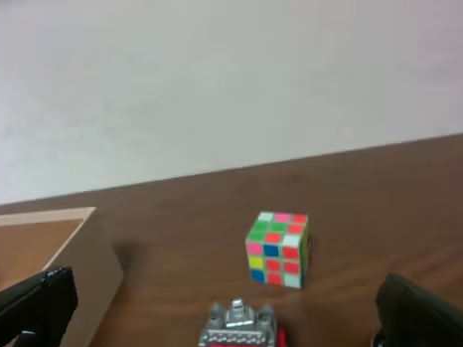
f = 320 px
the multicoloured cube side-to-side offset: right 52 mm
